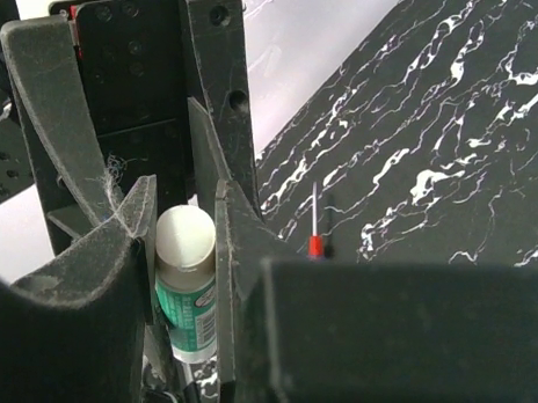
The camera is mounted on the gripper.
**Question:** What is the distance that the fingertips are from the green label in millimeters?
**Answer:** 33

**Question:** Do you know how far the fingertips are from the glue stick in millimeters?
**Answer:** 20

